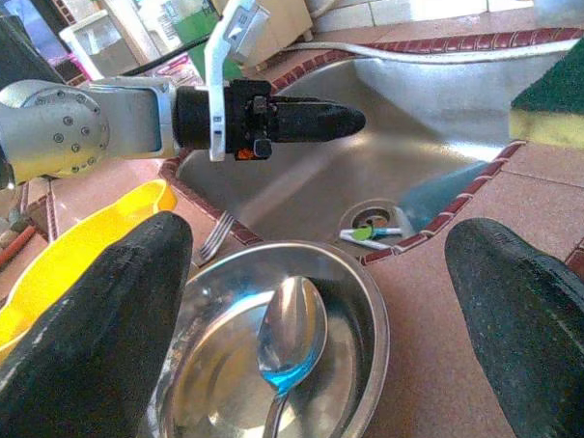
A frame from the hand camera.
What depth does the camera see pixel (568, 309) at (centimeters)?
6.3 cm.

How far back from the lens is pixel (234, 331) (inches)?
9.0 in.

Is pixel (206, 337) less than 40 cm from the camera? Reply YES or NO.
YES.

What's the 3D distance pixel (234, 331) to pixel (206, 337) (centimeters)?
1.7 cm.

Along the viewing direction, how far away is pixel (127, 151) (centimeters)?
25.5 cm.

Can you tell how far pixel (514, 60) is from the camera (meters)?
0.360 m.

